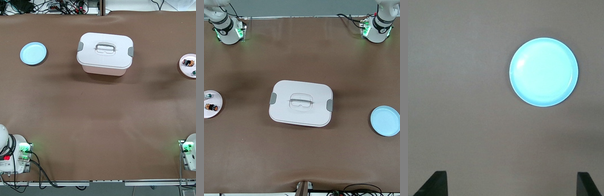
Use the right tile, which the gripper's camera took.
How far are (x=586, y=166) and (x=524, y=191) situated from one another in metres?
0.197

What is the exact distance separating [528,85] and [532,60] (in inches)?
2.73

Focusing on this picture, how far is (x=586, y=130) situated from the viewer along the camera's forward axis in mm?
606

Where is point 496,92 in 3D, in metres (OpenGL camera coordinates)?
(-0.025, 0.016, -0.635)

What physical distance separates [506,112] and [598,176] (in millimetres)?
326

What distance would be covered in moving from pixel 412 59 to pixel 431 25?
11.4 cm

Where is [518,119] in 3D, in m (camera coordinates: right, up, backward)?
(0.037, -0.062, -0.633)

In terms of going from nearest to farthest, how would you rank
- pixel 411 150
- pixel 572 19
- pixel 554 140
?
pixel 572 19, pixel 554 140, pixel 411 150

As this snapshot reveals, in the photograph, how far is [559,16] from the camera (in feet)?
1.933

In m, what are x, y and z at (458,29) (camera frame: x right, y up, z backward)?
(-0.133, 0.192, -0.636)

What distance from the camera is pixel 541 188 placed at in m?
0.642

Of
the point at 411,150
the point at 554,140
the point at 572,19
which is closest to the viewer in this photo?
the point at 572,19

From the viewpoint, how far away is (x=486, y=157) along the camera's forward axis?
2.160 ft

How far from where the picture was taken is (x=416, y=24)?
0.652 meters

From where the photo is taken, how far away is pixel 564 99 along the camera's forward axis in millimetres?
594

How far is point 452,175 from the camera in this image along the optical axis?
26.82 inches

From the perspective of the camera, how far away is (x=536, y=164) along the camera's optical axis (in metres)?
0.637

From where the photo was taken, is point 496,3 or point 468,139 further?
point 468,139

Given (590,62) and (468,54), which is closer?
(590,62)

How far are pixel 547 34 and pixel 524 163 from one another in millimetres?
374

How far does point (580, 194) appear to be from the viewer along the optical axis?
5.63 inches

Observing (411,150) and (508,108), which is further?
(411,150)

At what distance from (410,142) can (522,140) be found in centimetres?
34.1
